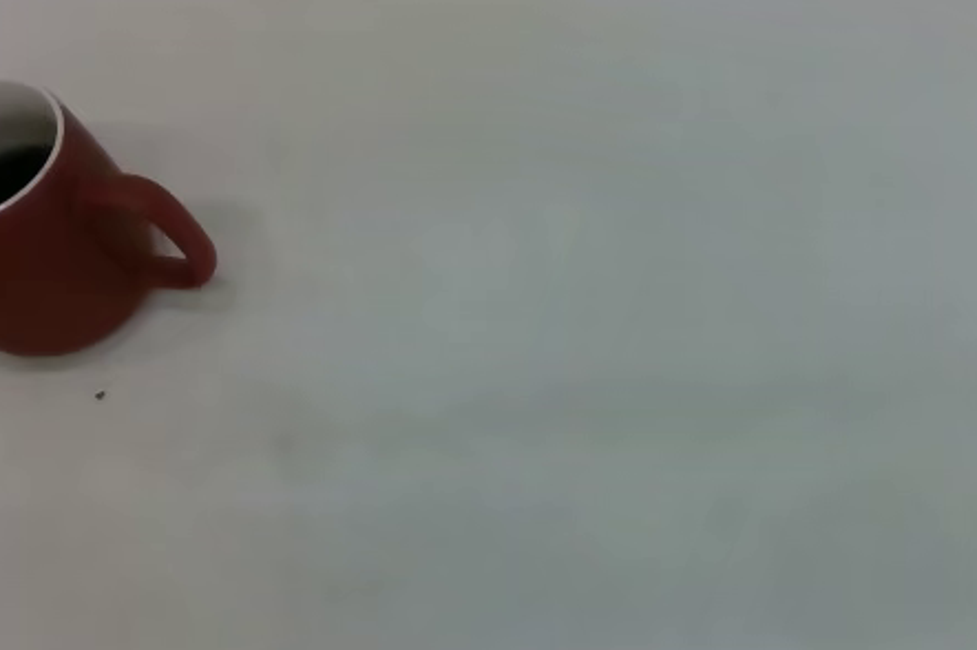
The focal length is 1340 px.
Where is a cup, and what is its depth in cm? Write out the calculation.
Location: (32, 259)
Endpoints: (85, 127), (85, 348)
Span in pixels = 348 - 127 = 221 px
Real span ≈ 9.3 cm
Depth = focal length * real span / span in pixels = 1340 * 9.3 / 221 = 56.4 cm
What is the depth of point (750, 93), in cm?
63.2
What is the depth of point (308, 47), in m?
0.657
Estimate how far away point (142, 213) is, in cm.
54.1
